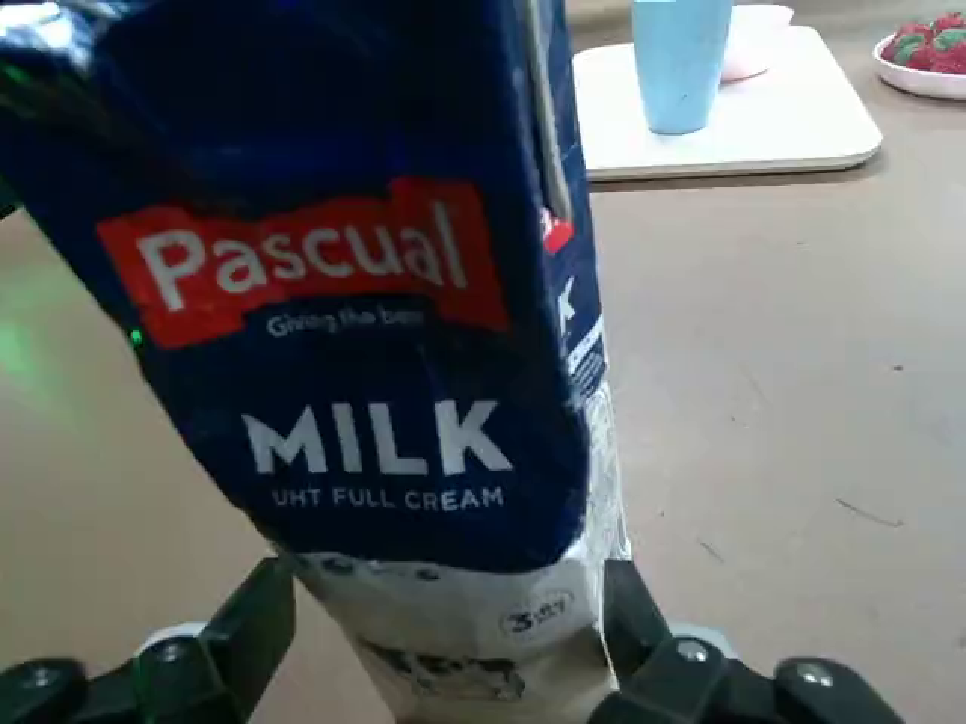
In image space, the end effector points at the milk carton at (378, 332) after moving up.
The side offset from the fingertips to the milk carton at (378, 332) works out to 0.2 inches to the left.
